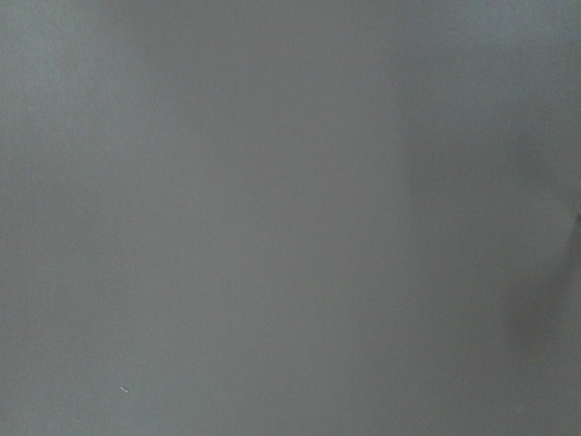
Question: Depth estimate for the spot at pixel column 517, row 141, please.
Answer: 0.397m.

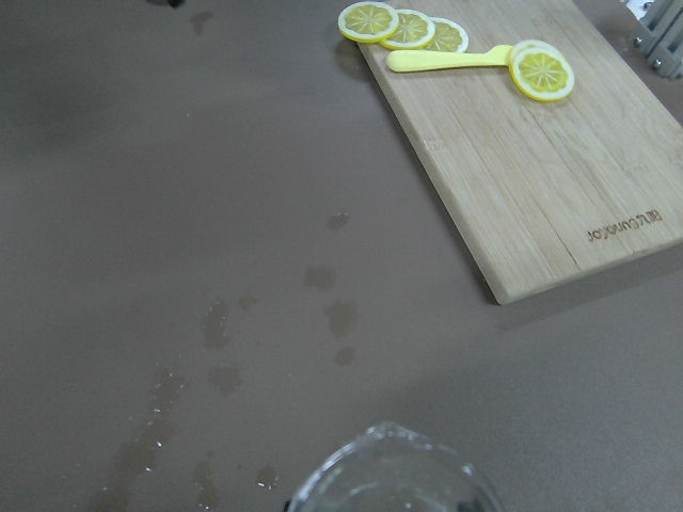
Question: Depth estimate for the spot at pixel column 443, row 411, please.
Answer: 0.329m.

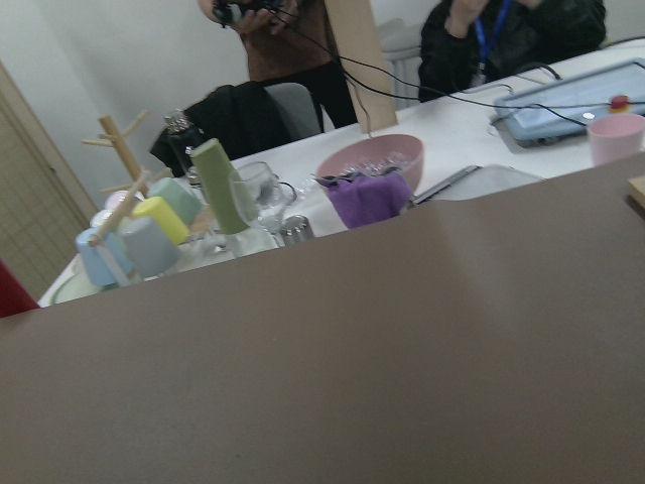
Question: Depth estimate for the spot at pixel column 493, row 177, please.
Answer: 0.757m.

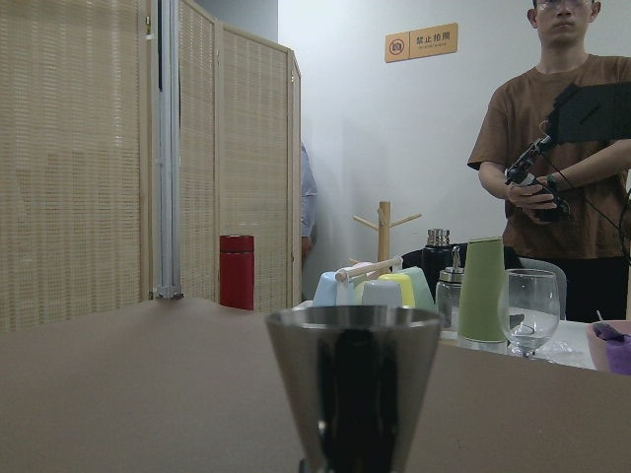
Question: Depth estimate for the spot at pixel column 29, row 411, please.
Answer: 0.394m.

